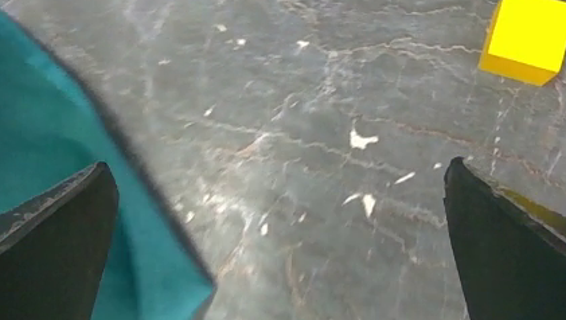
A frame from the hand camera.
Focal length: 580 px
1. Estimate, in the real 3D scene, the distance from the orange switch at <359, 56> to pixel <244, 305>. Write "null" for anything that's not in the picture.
null
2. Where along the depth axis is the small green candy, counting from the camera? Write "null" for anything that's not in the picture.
null
